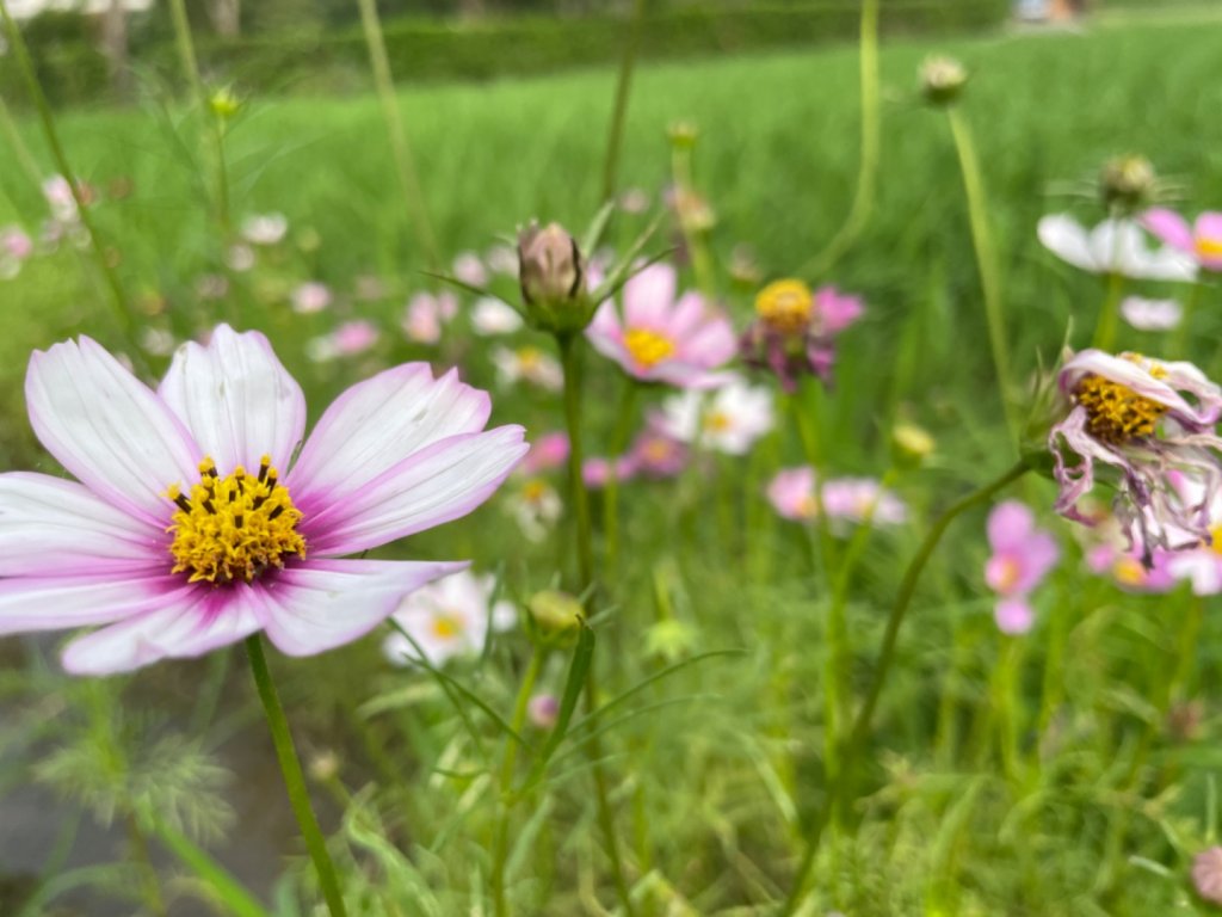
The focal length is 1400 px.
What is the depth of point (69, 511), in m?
0.178
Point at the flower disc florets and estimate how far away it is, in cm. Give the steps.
Location: (234, 524)
Edges: (170, 546), (295, 506)
Size in pixels = sqrt((295 - 170)**2 + (546 - 506)**2) = 131 px
Physical size ~ 1.7 cm
Depth = focal length * physical size / size in pixels = 1400 * 1.7 / 131 = 18.2 cm
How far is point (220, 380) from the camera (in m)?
0.193
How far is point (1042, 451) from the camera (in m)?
0.189
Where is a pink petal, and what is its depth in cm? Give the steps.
Location: (418, 493)
Edges: (308, 545), (523, 442)
Size in pixels = sqrt((523 - 308)**2 + (545 - 442)**2) = 238 px
Physical size ~ 3.0 cm
Depth = focal length * physical size / size in pixels = 1400 * 3.0 / 238 = 17.6 cm
